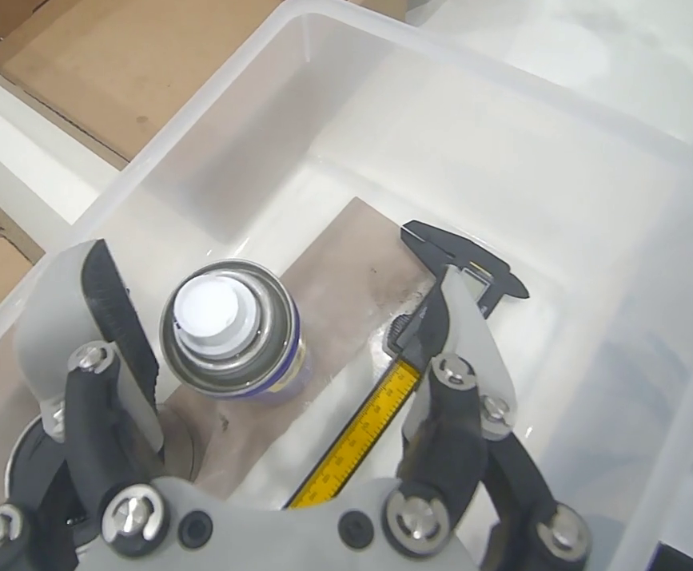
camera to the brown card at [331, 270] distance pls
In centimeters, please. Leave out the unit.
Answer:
22.5
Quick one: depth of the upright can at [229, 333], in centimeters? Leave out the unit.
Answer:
10.4
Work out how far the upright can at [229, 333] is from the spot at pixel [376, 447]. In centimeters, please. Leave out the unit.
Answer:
12.2
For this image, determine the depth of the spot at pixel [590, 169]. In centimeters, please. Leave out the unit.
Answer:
16.3
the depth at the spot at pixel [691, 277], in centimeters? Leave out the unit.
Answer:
15.5
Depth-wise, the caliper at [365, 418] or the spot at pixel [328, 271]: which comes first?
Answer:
caliper at [365, 418]
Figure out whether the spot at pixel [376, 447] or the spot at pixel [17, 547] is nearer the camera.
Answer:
spot at pixel [17, 547]
